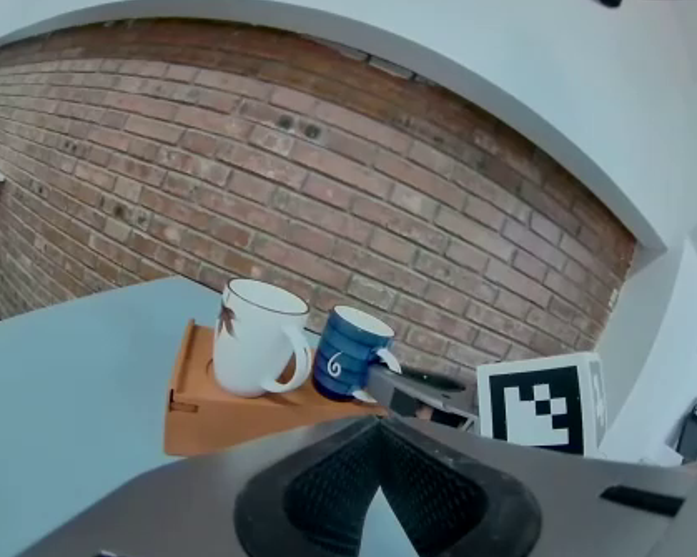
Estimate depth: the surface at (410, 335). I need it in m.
0.583 meters

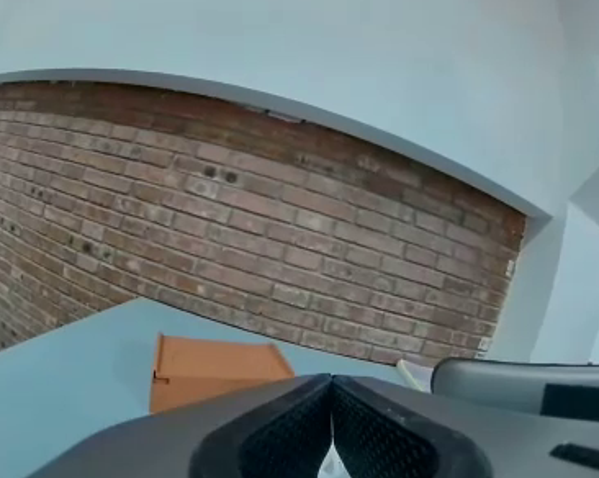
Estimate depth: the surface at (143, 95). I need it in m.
0.736 meters

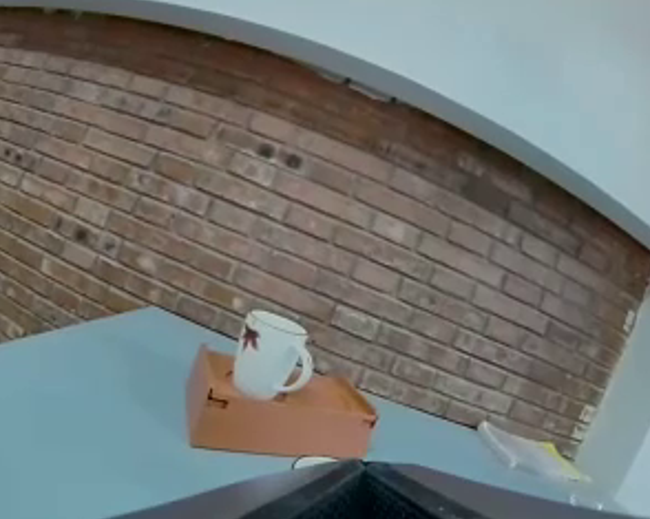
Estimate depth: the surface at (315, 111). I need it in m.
0.766 meters

